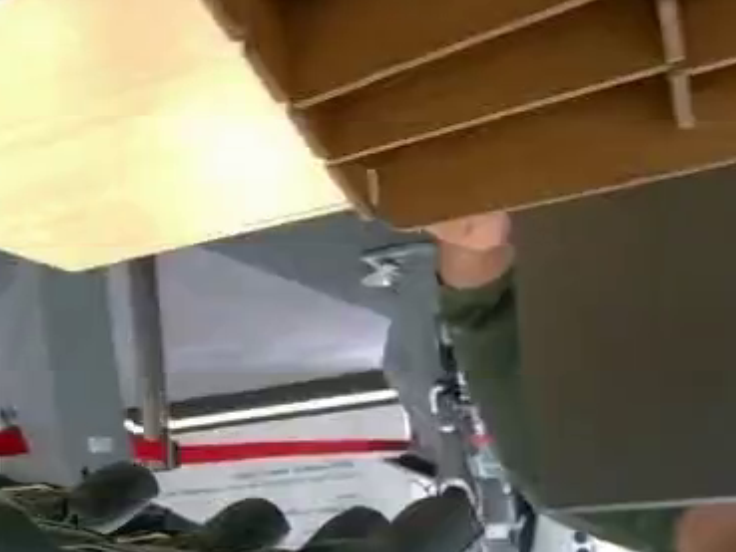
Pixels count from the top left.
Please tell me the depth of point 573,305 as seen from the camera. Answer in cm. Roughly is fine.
Its depth is about 40 cm.

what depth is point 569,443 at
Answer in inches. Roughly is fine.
Roughly 15 in from the viewpoint.

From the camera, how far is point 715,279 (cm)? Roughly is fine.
Around 38 cm.

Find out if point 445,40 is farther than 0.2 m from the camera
yes

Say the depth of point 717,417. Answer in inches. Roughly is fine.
The depth is 14 in.

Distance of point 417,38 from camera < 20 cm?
no

